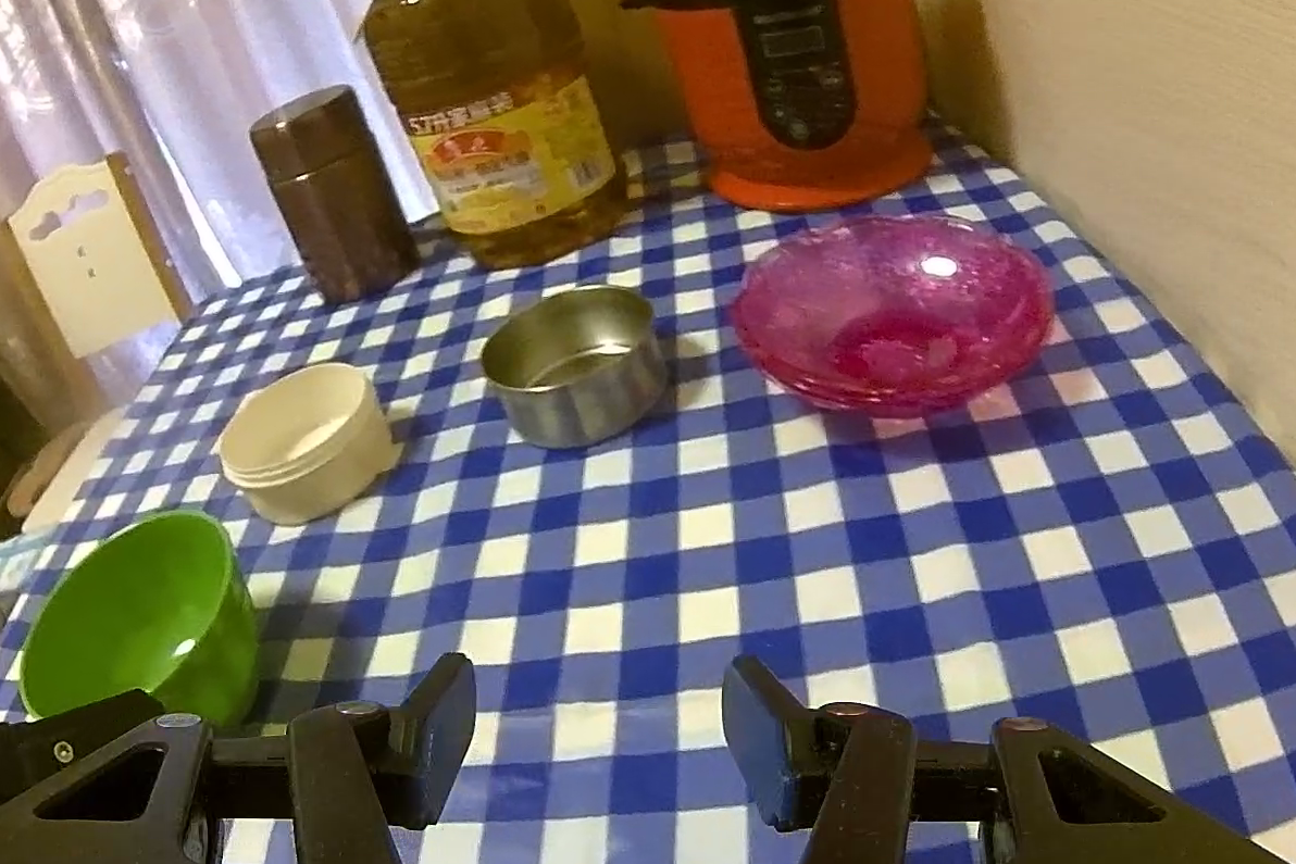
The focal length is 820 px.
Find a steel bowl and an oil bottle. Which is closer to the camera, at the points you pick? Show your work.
Steel bowl: at (585, 396), depth ≈ 46.1 cm
Oil bottle: at (470, 27), depth ≈ 55.3 cm
Depths: 46.1 < 55.3
Closer to the camera: steel bowl
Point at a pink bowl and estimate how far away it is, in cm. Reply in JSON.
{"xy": [893, 316], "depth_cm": 47.2}
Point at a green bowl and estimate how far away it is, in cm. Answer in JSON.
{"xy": [156, 611], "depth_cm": 43.0}
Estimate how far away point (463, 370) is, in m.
0.598
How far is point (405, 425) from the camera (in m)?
0.566
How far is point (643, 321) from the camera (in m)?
0.505
